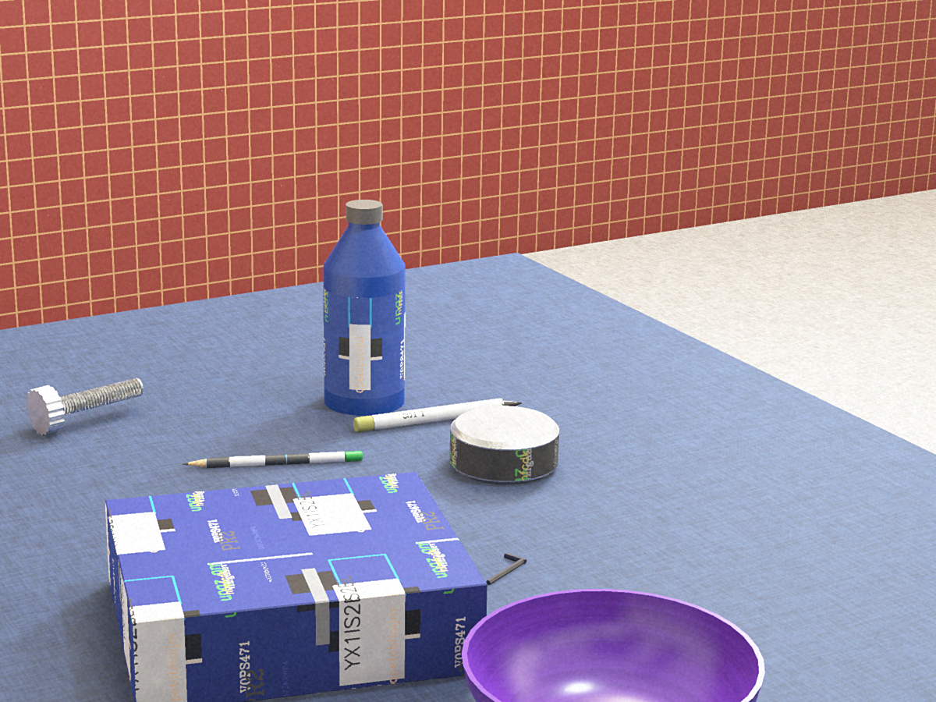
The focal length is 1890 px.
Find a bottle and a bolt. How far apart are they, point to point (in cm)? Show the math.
Bottle: at (363, 317), depth ≈ 154.4 cm
Bolt: at (55, 408), depth ≈ 150.4 cm
Offset in the image plane ≈ 25.4 cm
Depth offset = 154.4 − 150.4 = 4.0 cm
Distance = √(offset in the image plane² + depth offset²) = √(25.4² + 4.0²) = 25.7 cm
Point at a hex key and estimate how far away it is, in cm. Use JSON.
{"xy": [508, 569], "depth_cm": 129.5}
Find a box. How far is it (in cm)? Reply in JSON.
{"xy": [288, 589], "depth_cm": 113.2}
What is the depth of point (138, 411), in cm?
157.3
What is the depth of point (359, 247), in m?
1.538
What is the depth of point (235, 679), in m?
1.119
